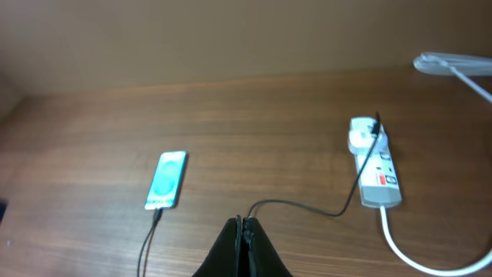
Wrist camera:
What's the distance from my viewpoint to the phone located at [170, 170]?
58.7 centimetres

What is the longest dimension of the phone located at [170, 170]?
14.7 centimetres

